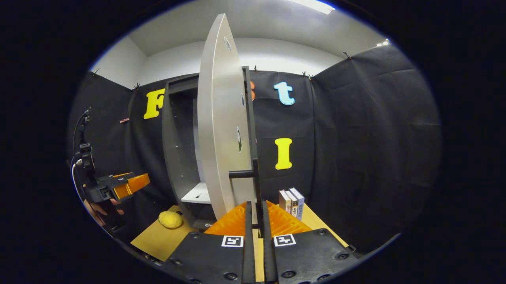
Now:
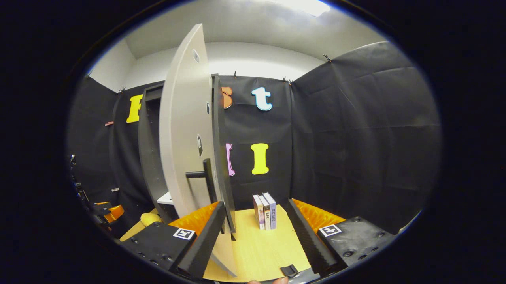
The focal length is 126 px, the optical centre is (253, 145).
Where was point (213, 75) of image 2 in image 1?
[244, 68]
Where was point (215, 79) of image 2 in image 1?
[246, 72]
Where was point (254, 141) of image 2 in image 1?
[278, 135]
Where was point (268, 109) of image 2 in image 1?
[291, 103]
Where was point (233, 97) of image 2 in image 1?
[256, 91]
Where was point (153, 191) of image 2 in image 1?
[178, 189]
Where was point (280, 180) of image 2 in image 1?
[303, 175]
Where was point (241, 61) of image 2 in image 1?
[260, 56]
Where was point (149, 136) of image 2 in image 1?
[173, 131]
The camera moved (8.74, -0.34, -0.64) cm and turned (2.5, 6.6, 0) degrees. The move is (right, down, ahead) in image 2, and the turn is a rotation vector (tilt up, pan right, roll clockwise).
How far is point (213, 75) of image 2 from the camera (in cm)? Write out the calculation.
In image 1: (244, 68)
Lens distortion: too large to triangulate
Depth by eye ≈ 45.8 cm
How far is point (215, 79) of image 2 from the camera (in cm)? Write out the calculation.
In image 1: (246, 72)
Lens distortion: too large to triangulate
Depth by eye ≈ 46.3 cm
